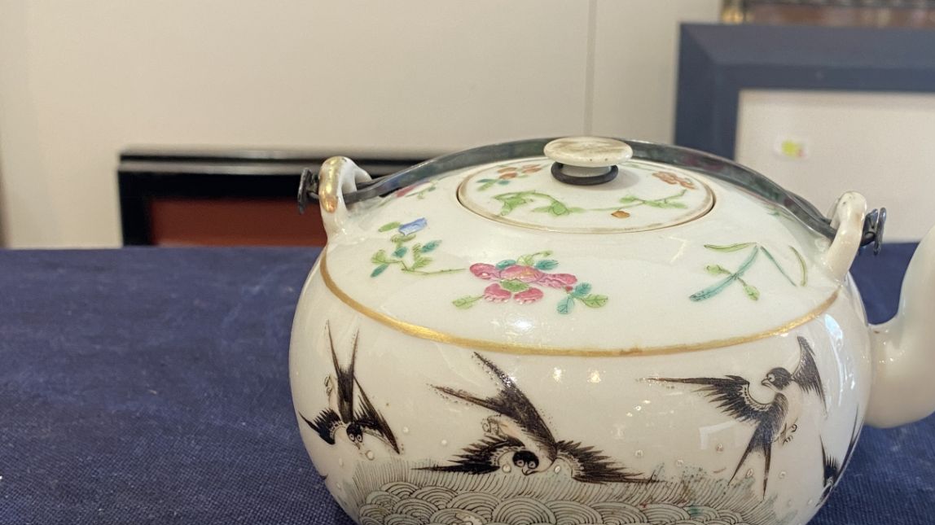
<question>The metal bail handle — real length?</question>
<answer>Probably 6.4 inches.</answer>
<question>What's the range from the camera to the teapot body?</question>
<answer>Looks like 13.0 inches.</answer>
